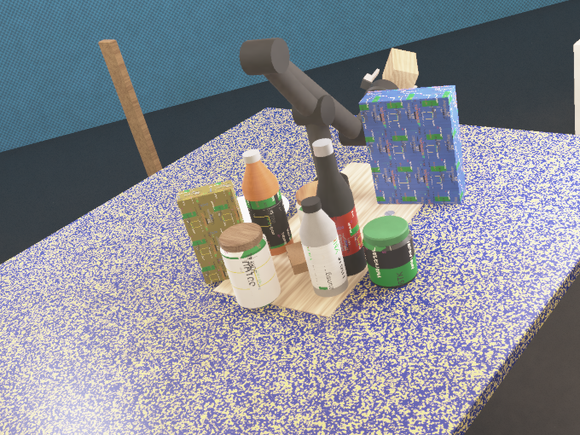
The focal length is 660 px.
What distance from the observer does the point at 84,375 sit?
103.4 cm

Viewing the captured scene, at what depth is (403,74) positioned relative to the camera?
1.574m

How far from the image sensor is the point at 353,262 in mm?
1088

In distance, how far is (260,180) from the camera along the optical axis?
114.7 centimetres

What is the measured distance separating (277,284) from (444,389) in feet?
1.142

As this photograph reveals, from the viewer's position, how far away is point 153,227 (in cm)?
143.3

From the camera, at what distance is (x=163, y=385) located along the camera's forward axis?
97.1 cm

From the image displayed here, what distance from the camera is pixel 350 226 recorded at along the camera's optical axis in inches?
41.72

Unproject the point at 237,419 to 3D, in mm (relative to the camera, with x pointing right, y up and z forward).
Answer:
(-70, -267, 875)

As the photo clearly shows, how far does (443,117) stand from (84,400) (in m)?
0.738

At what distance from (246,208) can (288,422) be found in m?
0.622

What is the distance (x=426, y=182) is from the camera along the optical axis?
4.008ft

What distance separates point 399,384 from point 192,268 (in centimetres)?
51.8

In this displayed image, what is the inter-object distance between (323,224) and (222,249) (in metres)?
0.168

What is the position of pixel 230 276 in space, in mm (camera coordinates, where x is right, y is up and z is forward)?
(-95, -95, 1060)

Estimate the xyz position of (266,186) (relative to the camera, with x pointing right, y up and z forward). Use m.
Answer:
(-0.040, 0.054, 1.150)

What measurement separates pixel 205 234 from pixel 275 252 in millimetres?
145

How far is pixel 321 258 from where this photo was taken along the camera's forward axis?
102.5cm
